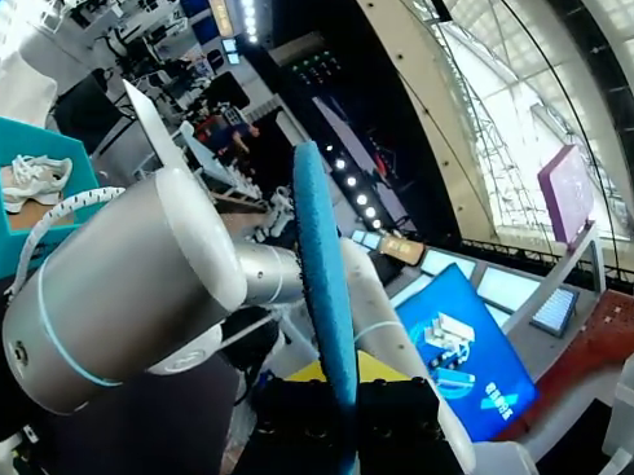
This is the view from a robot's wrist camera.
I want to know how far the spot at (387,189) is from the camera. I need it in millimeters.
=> approx. 6342 mm
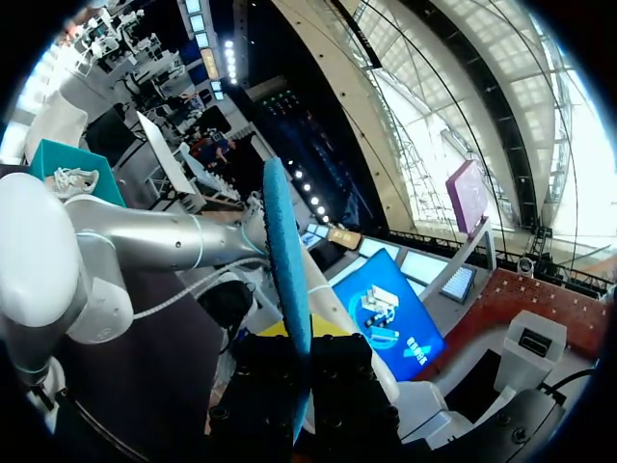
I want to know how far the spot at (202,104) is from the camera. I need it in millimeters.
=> approx. 5099 mm
